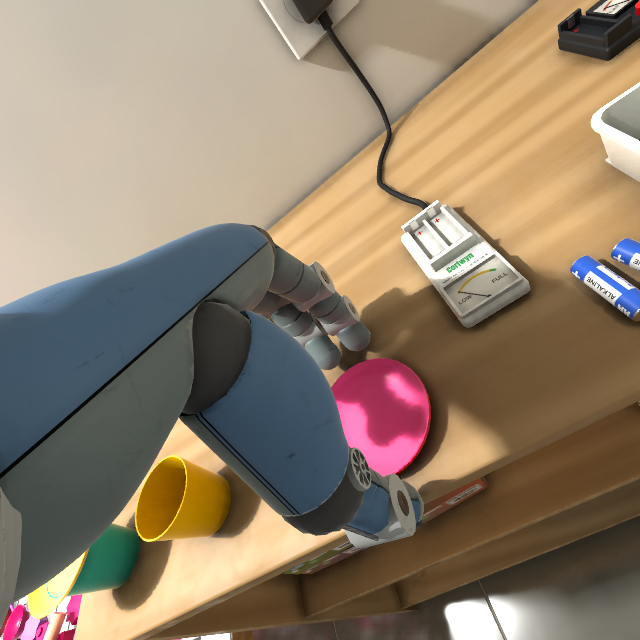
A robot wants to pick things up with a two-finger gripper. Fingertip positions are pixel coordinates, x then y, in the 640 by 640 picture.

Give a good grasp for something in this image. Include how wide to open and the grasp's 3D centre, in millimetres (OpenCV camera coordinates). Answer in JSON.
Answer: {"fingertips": [[418, 285], [500, 238]], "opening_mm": 71, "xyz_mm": [113, -47, 299]}

